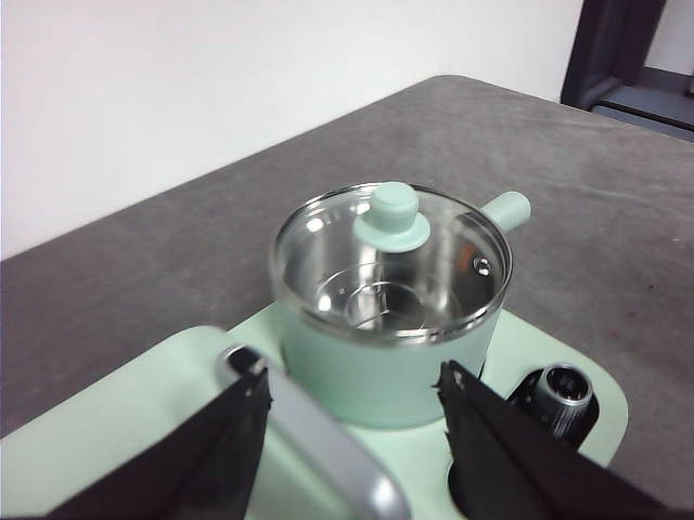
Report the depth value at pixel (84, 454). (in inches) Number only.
10.8
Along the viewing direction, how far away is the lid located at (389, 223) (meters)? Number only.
0.301
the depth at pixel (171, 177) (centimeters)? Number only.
65.3
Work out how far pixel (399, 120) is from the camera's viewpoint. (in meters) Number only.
0.818
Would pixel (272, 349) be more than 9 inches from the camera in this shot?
yes
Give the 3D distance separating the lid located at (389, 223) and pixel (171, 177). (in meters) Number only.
0.449
